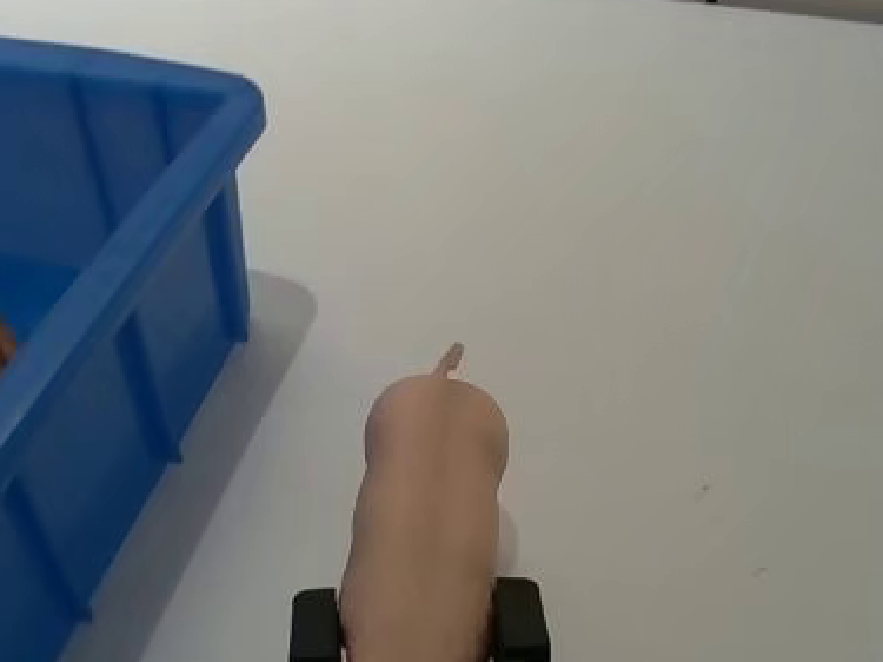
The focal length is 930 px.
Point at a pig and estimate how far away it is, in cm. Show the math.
Pixel: (427, 498)
Edge pixels: (344, 571), (492, 584)
Size in pixels = √((492 − 344)² + (584 − 571)²) = 149 px
Actual size ≈ 2.7 cm
Depth = focal length × actual size / size in pixels = 930 × 2.7 / 149 = 16.9 cm
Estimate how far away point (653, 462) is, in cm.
24.2
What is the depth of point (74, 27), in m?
0.411
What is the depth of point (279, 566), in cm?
21.8
